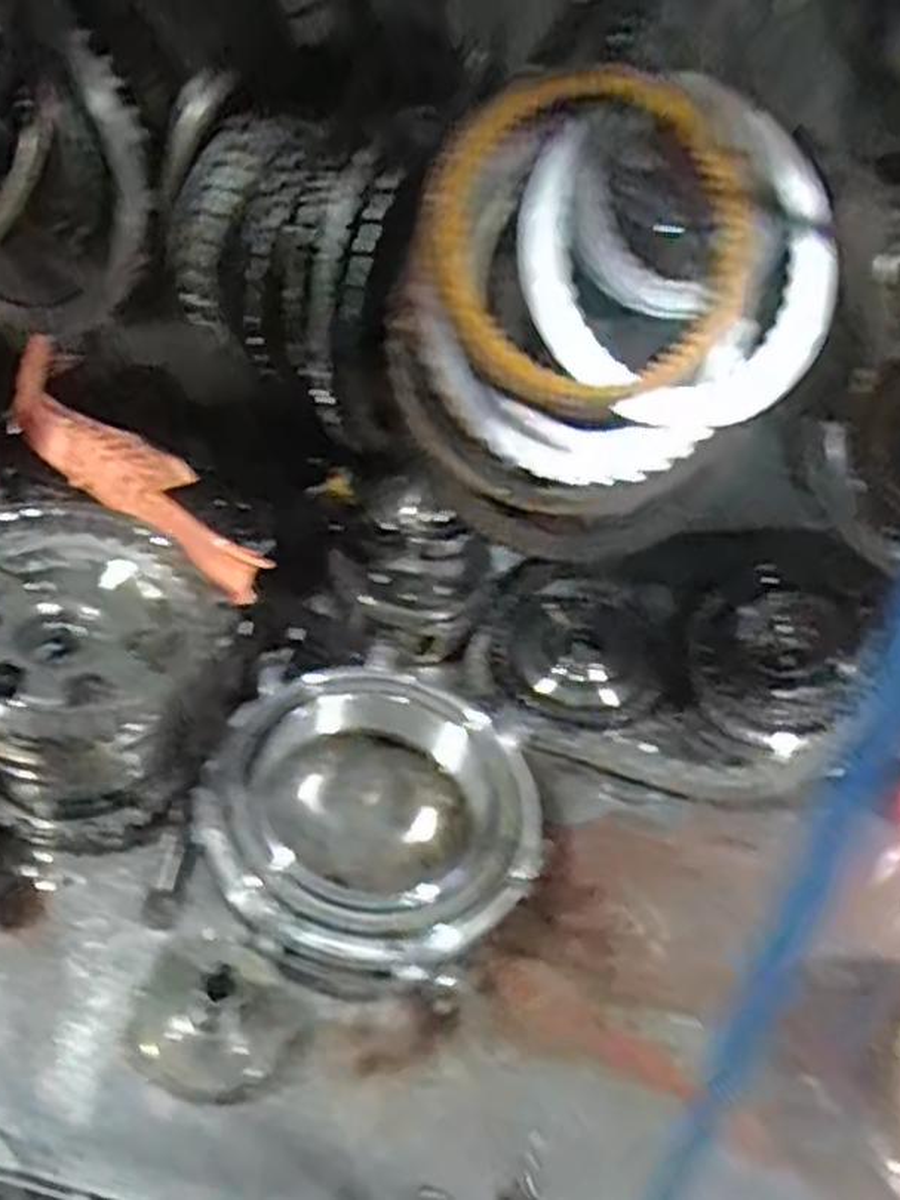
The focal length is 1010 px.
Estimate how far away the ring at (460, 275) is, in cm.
52.7
